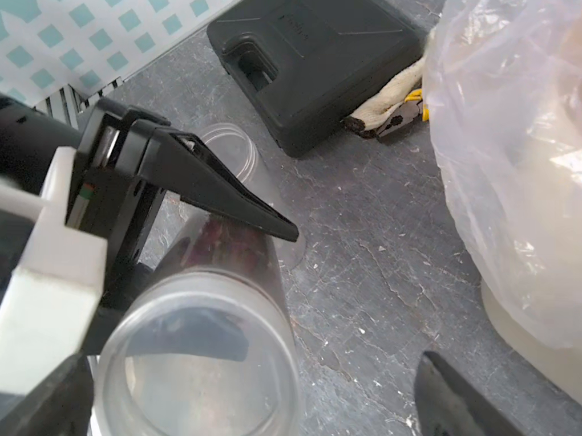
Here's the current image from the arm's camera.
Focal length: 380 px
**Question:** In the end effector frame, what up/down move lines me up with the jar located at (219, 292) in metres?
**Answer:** up 0.016 m

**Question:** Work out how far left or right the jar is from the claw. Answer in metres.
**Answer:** left 0.010 m

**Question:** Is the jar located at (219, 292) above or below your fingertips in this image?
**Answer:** above

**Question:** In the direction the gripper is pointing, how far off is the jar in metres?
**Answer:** roughly 0.013 m

